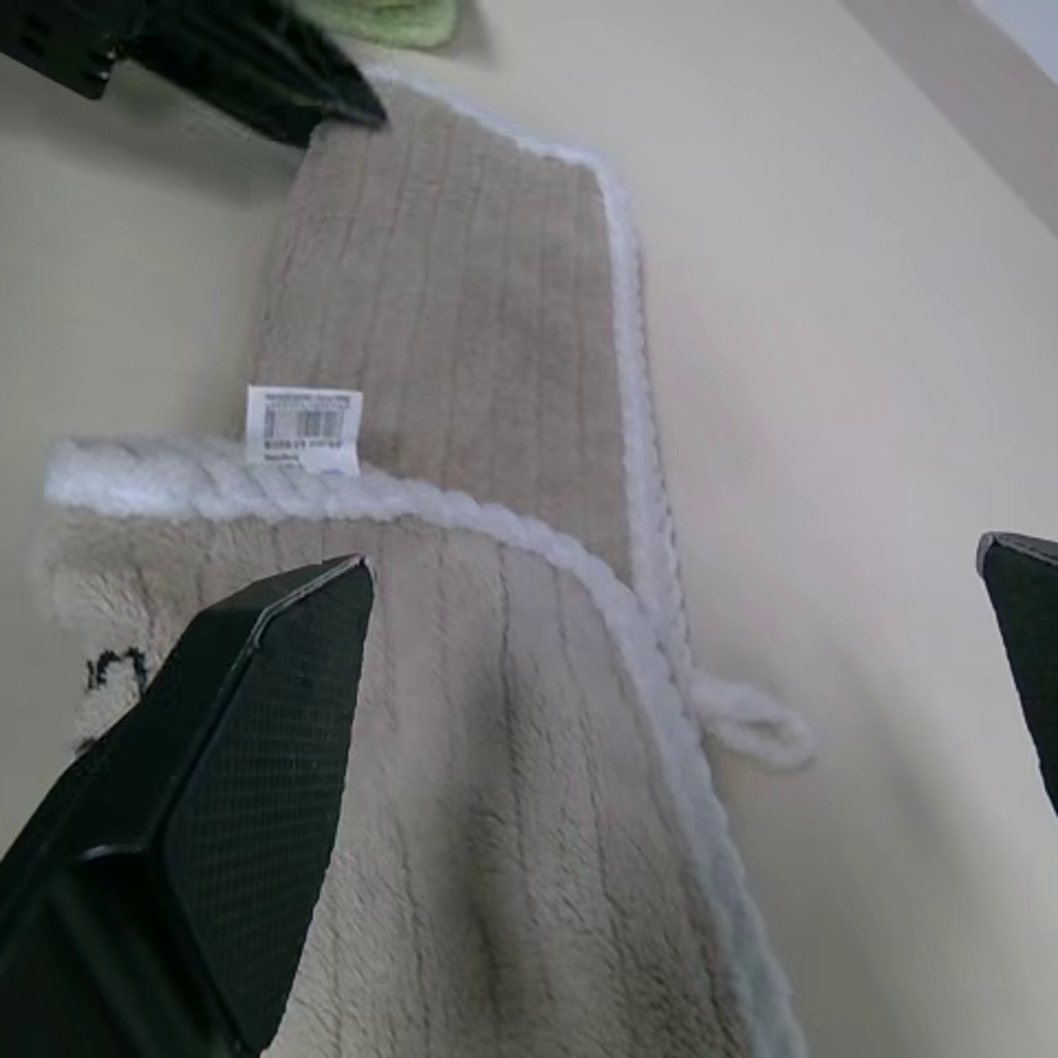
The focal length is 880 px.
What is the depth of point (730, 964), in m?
0.150
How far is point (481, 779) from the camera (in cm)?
14.3
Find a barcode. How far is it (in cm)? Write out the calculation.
Pixel: (307, 426)
Edges: (265, 429), (340, 429)
Apparent size = 340 - 265 = 75 px
True size ≈ 1.5 cm
Depth = focal length * true size / apparent size = 880 * 1.5 / 75 = 17.6 cm
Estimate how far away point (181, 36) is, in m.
0.224
